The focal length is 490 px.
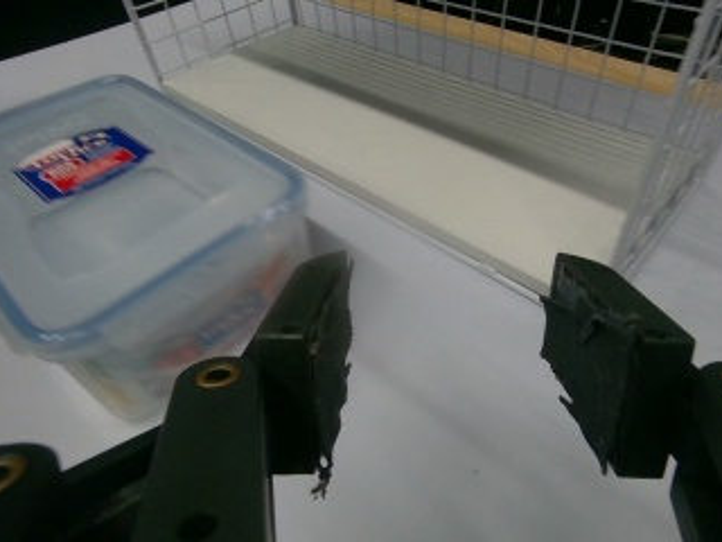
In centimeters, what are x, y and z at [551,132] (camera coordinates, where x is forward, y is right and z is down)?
(33.0, 13.2, -9.6)

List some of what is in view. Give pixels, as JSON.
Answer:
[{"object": "wire rack", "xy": [511, 77]}]

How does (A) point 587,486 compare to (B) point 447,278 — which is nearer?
(A) point 587,486

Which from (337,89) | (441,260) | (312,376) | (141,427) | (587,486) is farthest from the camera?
(337,89)

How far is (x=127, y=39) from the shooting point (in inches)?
21.28

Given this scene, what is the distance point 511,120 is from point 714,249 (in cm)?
15.7

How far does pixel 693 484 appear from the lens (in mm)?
64

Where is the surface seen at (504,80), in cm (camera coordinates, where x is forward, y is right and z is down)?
(38.7, 11.6, -15.4)

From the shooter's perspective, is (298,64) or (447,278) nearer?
(447,278)

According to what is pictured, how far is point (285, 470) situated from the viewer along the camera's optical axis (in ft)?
0.26

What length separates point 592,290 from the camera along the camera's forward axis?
3.27 inches

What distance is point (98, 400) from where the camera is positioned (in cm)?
22.5

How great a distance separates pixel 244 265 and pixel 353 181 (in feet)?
0.40

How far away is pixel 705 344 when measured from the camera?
21.8 centimetres

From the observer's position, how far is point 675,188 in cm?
26.7

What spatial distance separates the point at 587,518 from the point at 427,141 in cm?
24.4

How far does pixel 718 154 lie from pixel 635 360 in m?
0.33

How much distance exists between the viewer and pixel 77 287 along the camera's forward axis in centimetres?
19.0
